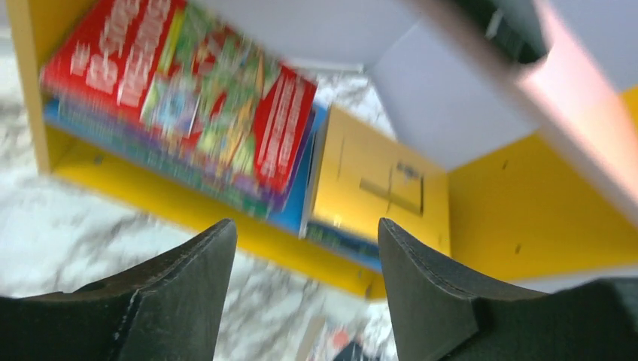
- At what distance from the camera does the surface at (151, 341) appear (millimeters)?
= 73
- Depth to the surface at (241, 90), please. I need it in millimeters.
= 303
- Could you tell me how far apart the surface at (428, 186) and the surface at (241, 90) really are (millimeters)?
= 279
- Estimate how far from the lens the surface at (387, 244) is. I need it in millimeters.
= 126
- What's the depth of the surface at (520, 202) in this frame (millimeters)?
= 413
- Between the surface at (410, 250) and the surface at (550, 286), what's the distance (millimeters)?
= 354
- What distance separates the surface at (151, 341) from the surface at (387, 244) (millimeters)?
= 84
